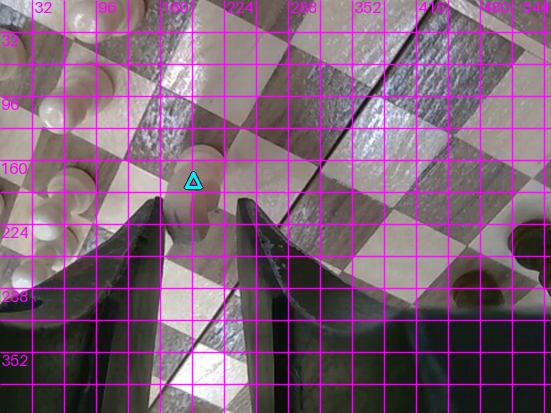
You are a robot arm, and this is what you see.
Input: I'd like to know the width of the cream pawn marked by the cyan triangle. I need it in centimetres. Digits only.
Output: 1.6
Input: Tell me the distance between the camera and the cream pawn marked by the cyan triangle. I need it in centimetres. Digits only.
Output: 14.0
